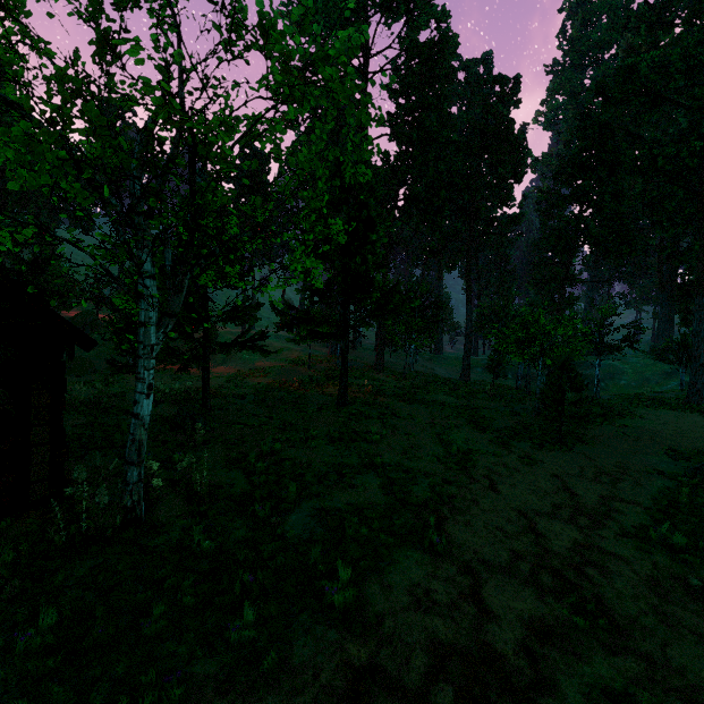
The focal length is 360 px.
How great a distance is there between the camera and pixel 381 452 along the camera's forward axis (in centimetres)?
1217

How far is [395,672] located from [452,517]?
13.6 ft

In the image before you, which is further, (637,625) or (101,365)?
(101,365)

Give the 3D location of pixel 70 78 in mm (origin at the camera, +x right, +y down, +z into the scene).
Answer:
(-2576, -2499, 3300)

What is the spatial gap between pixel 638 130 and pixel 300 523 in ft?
219

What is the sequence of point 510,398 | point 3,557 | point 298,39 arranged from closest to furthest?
point 298,39 < point 3,557 < point 510,398

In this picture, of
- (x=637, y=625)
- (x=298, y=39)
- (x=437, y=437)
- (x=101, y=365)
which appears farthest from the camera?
(x=101, y=365)

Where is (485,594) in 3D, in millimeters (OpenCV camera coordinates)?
(2178, 3959, 5925)

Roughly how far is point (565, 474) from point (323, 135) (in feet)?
37.2

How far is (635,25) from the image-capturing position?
48979mm

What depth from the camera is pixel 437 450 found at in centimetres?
1273

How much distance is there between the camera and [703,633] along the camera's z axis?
589 cm

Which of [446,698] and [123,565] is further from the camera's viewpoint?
[123,565]

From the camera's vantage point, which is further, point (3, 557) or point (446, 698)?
point (3, 557)

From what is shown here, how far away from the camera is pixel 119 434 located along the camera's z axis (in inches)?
449

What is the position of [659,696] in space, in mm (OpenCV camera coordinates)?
(3925, 4410, 4669)

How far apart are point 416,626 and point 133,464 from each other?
570 centimetres

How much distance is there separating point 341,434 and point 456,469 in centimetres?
433

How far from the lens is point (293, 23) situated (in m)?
32.4

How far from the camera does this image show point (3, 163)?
4443 cm

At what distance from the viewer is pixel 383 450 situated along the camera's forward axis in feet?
40.5

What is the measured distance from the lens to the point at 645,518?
347 inches

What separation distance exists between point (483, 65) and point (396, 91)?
93.3ft
